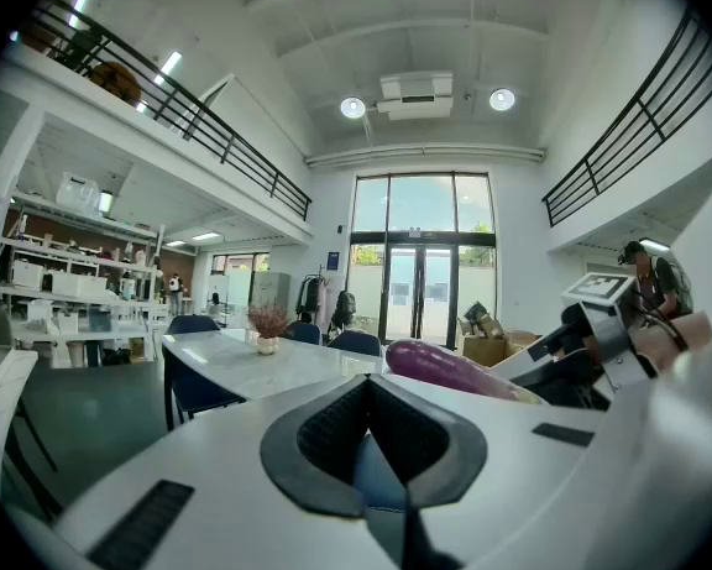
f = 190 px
Operator: which is nearer, pixel (233, 263) or the table located at (256, 362)
A) the table located at (256, 362) B) pixel (233, 263)
Robot: A)
Operator: In this photo, does pixel (345, 244) lie less than 2m from the point the shot was taken from?
A) Yes B) No
Robot: B)
Operator: How distant is the table located at (256, 362) from pixel (345, 244)?
A) 2.6m B) 9.8m C) 6.3m D) 4.0m
Robot: D)
Operator: Estimate the distance from the camera to pixel (265, 249).
A) 5.3m B) 3.6m
Robot: A)
